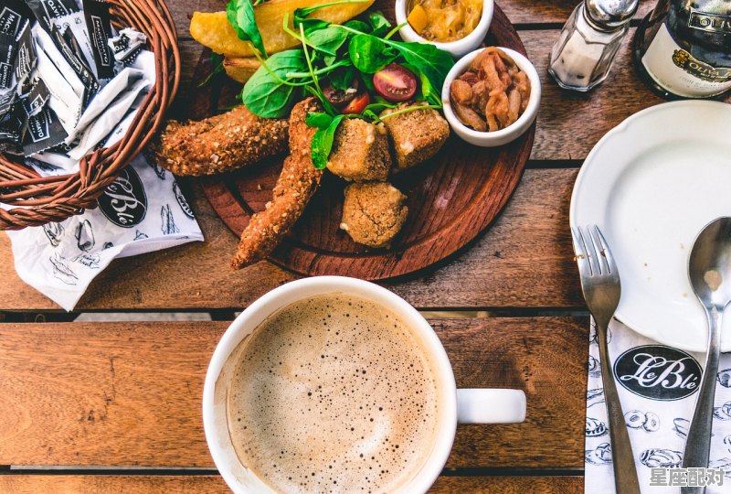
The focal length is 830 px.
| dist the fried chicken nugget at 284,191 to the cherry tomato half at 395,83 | 0.104 metres. |
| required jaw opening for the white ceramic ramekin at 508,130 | 0.065 metres. |
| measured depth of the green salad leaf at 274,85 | 0.558 metres. |
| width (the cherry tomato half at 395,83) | 0.025 metres. |
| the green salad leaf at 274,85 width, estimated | 0.031 metres. |
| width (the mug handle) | 0.020 metres. |
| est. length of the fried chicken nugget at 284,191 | 0.113 metres. |
